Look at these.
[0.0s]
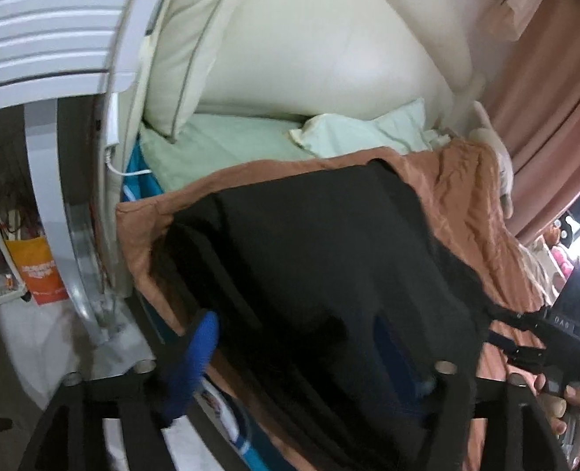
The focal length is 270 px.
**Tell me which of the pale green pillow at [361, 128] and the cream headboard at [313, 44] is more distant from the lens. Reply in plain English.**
That would be the pale green pillow.

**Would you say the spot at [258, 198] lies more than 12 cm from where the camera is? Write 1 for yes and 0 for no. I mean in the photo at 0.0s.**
1

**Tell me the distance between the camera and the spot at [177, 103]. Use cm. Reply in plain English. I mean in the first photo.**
Approximately 30.4 cm.

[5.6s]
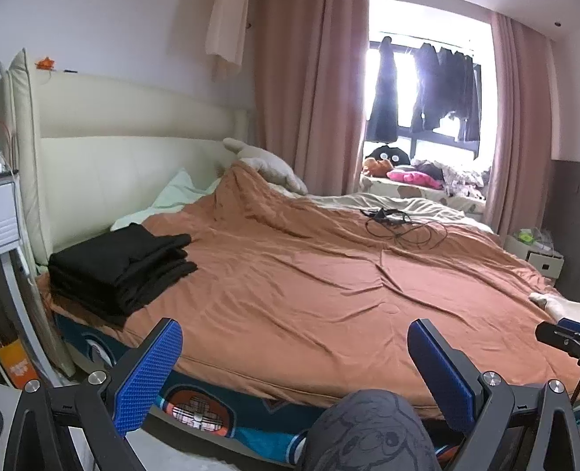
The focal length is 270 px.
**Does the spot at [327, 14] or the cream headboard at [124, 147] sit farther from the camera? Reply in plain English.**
The spot at [327, 14] is the more distant one.

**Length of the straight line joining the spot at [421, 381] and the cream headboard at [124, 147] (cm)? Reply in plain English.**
About 126.9 cm apart.

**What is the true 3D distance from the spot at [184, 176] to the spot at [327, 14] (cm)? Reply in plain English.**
Around 164.6 cm, point to point.

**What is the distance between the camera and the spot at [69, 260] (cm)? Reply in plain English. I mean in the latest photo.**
It's about 45.6 cm away.

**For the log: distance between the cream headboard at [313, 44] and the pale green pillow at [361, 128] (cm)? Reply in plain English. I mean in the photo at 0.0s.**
Roughly 26.7 cm in a straight line.

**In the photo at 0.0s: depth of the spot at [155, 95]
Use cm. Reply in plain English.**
That's 28.2 cm.

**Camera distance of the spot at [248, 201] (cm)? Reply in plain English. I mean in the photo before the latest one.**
Around 19.7 cm.

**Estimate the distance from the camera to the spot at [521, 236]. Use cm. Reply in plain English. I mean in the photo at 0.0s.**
The camera is 124.4 cm from the spot at [521, 236].

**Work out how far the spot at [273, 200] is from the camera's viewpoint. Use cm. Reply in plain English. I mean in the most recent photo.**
The camera is 130.6 cm from the spot at [273, 200].

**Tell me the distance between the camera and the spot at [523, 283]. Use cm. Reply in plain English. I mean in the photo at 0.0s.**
Estimated at 68.5 cm.

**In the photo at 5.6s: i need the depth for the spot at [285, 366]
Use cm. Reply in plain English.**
Roughly 41.8 cm.

